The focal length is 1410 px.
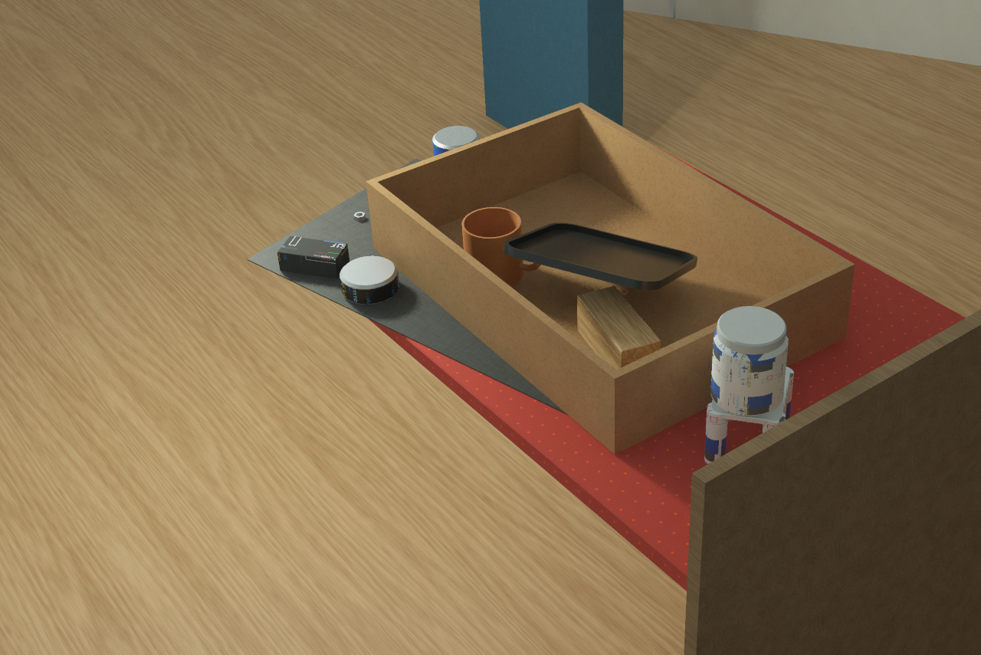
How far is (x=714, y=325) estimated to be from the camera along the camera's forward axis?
176.2 centimetres

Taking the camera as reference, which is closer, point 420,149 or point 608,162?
point 608,162

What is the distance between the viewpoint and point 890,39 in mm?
4541

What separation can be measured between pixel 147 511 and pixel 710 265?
1.461m

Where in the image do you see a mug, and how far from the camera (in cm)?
(491, 239), 200.5 cm

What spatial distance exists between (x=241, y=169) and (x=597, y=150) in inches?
83.06

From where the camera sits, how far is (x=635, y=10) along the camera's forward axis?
4.916m

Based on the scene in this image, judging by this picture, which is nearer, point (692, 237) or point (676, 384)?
point (676, 384)

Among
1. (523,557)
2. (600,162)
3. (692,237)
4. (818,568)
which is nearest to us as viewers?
(818,568)

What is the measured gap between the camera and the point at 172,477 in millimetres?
3059

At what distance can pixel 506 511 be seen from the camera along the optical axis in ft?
9.583

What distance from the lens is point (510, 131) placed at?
2.201 meters

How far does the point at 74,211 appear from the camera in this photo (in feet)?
13.134

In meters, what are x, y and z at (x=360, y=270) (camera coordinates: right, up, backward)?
(-0.190, 0.083, -2.058)

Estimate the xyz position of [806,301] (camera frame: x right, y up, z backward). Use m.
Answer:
(0.412, 0.033, -1.834)

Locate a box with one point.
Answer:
(313, 257)

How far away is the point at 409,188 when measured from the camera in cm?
213.5

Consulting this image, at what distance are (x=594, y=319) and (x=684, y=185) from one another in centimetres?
32.2

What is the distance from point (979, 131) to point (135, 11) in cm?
297.7
